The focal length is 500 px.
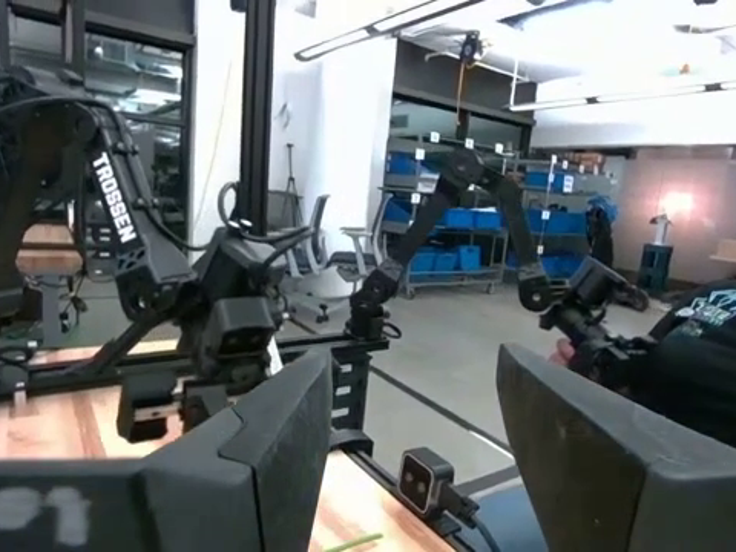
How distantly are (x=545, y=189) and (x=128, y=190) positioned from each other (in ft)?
18.615

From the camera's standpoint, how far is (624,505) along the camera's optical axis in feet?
0.204

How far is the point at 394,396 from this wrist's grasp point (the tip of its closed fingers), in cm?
282.3

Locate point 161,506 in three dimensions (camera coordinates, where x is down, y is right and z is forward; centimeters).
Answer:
(1.7, -1.5, 3.6)

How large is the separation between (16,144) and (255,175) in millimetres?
308

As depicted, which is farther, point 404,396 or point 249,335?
point 404,396

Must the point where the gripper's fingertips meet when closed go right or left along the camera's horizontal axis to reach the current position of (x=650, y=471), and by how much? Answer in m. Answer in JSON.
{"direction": "right", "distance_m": 0.022}

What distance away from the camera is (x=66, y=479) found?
3.5 cm

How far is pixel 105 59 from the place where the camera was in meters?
4.195

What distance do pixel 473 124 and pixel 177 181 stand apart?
317.4 cm

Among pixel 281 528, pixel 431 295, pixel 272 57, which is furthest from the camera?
pixel 431 295

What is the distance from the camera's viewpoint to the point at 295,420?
0.238ft

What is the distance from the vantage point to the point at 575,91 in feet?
17.443

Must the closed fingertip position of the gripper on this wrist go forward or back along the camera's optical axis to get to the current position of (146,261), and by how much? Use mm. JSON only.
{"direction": "forward", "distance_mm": 369}

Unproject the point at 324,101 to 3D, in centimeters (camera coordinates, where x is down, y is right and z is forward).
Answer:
(-147.0, -36.8, 421.0)

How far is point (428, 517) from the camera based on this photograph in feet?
1.481

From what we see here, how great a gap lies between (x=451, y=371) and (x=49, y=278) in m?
2.356

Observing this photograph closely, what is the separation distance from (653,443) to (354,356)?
86.4cm

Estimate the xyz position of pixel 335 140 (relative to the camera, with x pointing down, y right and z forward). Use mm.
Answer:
(-1163, -281, 4276)

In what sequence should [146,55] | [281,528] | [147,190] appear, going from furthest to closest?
[146,55]
[147,190]
[281,528]

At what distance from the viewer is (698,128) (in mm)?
4756

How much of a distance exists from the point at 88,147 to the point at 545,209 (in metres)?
5.648

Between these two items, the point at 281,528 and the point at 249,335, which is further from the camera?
the point at 249,335

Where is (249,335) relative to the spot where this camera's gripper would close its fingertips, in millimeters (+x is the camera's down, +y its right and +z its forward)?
(30, -112, 311)

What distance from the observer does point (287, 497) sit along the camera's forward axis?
7.0 centimetres

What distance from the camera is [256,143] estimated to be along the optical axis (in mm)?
750

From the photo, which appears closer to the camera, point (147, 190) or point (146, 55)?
point (147, 190)
